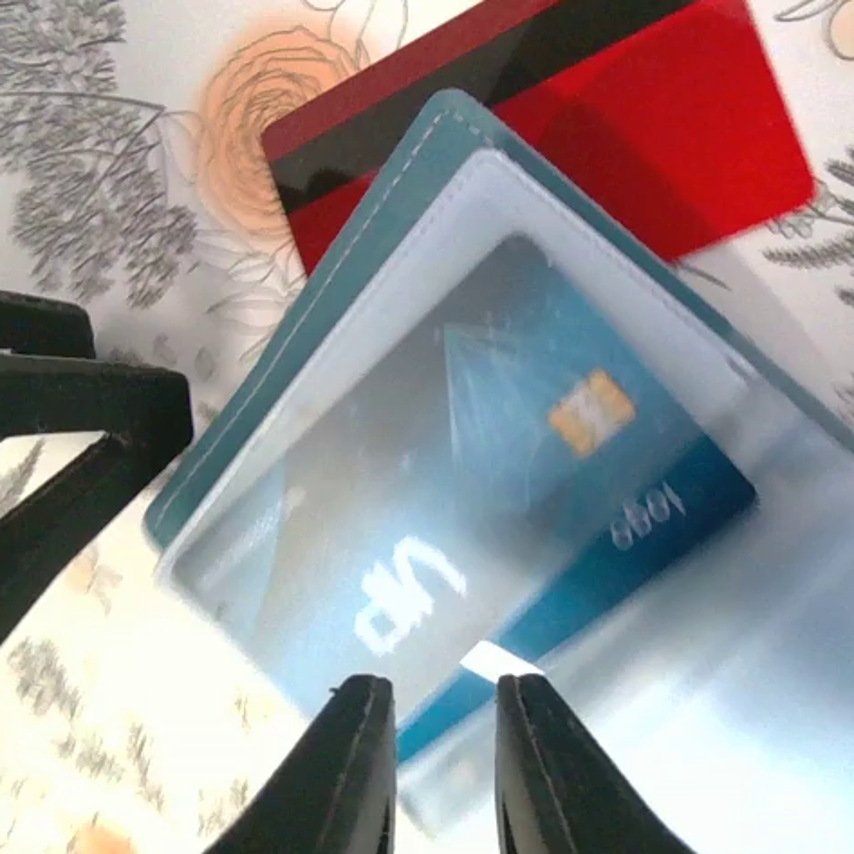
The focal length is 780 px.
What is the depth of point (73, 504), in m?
0.13
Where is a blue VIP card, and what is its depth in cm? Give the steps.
Pixel: (508, 477)
Edge pixels: (342, 397), (567, 636)
Size in the image = sqrt((567 - 342)^2 + (636 - 397)^2) = 328 px
Real size ≈ 5.2 cm
Depth = focal length * real size / size in the image = 780 * 5.2 / 328 = 12.4 cm
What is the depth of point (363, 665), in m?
0.13
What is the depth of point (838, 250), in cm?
11.6
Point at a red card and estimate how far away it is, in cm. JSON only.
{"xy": [631, 85], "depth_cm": 12.4}
